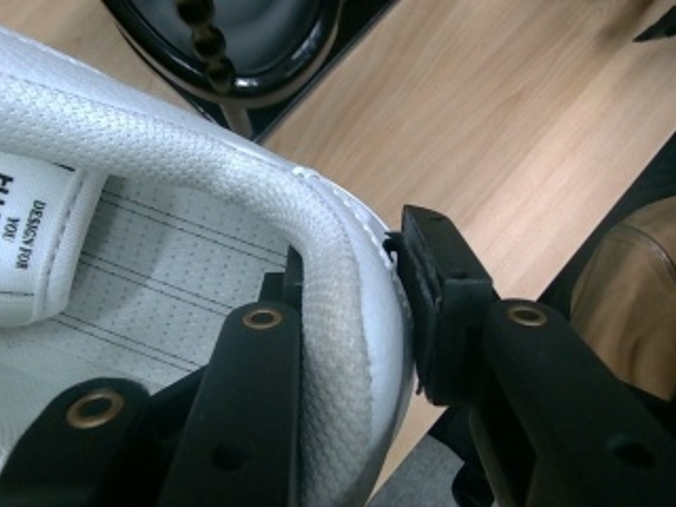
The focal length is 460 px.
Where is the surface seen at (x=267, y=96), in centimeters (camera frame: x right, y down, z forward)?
(-4.2, -9.3, 27.0)

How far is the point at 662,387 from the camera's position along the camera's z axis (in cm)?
35.6

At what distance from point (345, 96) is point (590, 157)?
0.696ft

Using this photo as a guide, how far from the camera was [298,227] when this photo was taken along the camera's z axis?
92mm

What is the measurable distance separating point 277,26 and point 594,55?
28.5 cm

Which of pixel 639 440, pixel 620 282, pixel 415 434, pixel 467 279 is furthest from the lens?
pixel 620 282

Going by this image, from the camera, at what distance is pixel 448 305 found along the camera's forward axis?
0.265 feet

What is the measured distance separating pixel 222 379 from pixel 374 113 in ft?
1.11

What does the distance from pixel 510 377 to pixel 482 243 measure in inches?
12.70

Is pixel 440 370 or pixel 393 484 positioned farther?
pixel 393 484

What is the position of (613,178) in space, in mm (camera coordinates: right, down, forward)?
(233, -63, 386)

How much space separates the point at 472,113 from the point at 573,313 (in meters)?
0.20

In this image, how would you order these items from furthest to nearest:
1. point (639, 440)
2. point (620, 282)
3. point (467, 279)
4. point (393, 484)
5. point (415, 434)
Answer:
1. point (393, 484)
2. point (620, 282)
3. point (415, 434)
4. point (467, 279)
5. point (639, 440)

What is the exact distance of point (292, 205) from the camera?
0.09 metres

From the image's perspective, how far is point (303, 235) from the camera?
9.1 cm

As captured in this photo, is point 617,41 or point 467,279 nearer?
point 467,279

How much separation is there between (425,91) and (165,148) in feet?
1.07

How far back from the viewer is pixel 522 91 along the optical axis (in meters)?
0.38

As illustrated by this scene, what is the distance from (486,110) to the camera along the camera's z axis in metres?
0.38

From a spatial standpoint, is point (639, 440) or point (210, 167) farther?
point (210, 167)

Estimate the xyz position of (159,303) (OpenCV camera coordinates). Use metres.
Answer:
(-0.064, 0.018, 0.165)

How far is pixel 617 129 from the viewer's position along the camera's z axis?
0.39 meters

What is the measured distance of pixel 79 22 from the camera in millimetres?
353
